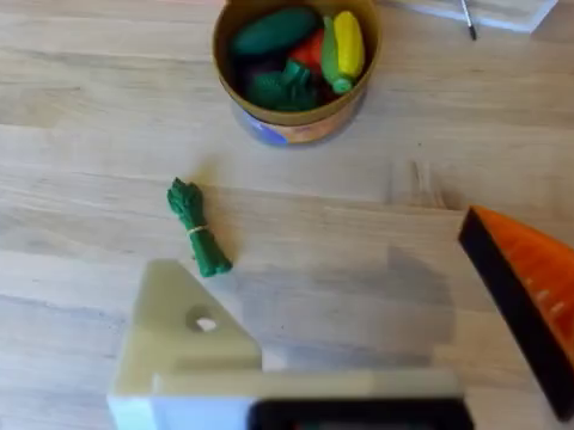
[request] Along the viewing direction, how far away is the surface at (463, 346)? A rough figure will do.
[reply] 0.40 m
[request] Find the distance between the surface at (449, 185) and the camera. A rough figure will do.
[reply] 0.44 m
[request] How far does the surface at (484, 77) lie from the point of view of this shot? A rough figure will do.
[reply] 0.48 m
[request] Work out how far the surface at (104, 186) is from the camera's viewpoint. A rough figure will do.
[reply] 0.46 m
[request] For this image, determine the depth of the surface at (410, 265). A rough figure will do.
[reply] 0.42 m
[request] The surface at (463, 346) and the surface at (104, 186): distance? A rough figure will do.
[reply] 0.39 m
